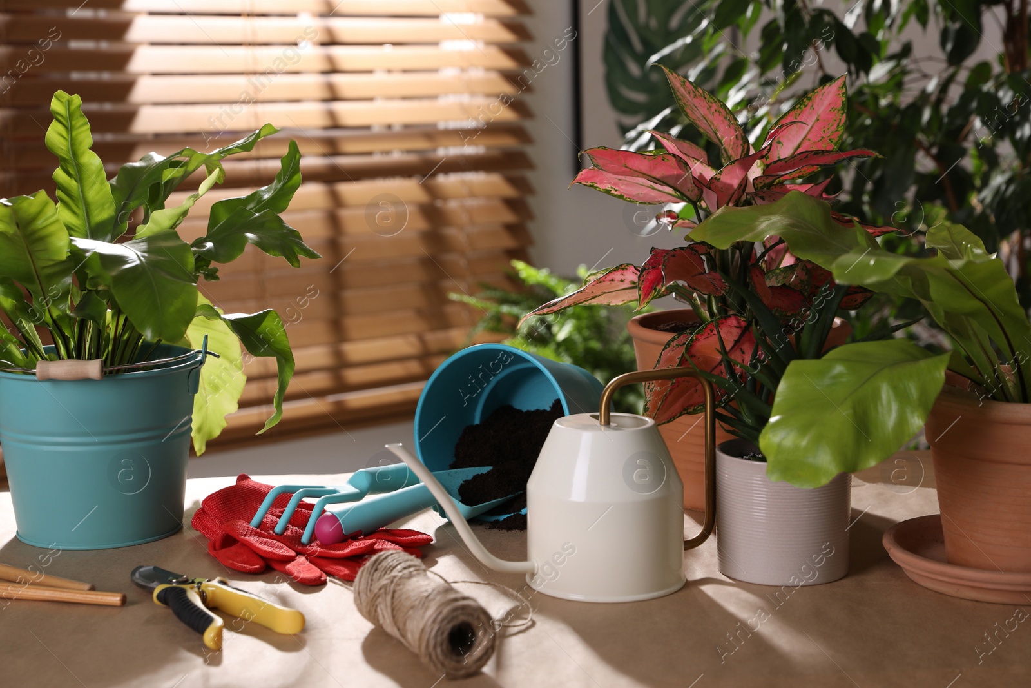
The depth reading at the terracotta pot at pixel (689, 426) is 134.6 cm.
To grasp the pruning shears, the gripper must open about 5.4 cm.
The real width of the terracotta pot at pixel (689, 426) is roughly 19.8 cm.
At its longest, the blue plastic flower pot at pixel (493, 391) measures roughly 17.9 cm.
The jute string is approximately 5.7 cm in width.
